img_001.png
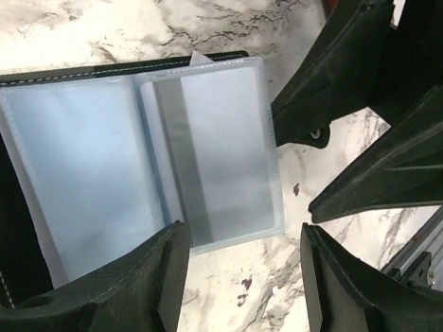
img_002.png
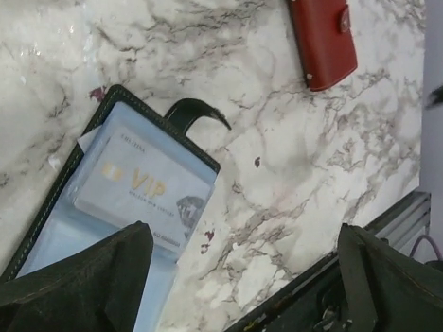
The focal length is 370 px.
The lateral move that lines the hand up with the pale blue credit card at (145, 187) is 66mm to the left.
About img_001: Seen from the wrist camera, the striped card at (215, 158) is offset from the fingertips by 16mm to the left.
